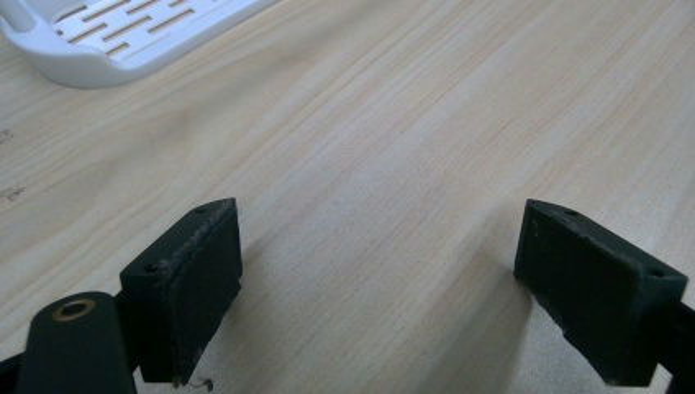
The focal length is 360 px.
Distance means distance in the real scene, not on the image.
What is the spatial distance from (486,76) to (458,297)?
0.296ft

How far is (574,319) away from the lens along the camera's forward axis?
0.07 metres

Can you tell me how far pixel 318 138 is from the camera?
0.13 m

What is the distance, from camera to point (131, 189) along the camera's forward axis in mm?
118

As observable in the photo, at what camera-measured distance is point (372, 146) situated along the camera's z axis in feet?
0.41

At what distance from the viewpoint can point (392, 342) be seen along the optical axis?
0.317ft

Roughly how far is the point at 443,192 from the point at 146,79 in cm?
12.2

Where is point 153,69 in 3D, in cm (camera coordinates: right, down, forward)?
(-7.8, -5.1, 14.1)

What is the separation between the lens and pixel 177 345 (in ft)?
0.21

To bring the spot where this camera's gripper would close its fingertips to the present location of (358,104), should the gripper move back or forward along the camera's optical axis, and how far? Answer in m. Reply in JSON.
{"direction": "forward", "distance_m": 0.022}

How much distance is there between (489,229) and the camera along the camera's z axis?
0.367 feet

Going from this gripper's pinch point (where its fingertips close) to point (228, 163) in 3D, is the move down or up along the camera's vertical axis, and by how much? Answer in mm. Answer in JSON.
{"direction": "up", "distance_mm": 19}

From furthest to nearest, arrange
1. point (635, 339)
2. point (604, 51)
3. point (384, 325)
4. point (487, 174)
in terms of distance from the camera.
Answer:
point (604, 51) > point (487, 174) > point (384, 325) > point (635, 339)

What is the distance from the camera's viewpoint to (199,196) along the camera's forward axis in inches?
4.62

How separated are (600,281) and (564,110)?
90 millimetres

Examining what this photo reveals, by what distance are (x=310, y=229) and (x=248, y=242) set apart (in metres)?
0.02

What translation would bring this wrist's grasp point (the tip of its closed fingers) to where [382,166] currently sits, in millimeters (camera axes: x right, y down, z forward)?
(2, -18, 9)

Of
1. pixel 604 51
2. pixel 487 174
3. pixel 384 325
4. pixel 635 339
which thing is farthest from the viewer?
pixel 604 51

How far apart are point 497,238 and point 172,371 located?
3.65 inches

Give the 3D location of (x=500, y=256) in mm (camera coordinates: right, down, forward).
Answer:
(46, 18, 108)

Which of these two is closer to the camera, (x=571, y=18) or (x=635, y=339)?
(x=635, y=339)

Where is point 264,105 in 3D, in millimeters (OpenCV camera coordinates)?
(-31, -35, 135)

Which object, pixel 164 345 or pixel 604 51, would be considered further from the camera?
pixel 604 51

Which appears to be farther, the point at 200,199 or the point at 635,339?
the point at 200,199

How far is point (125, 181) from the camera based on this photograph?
12.0cm

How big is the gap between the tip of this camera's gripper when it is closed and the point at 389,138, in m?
0.03

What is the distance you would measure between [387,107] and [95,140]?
10.7 cm
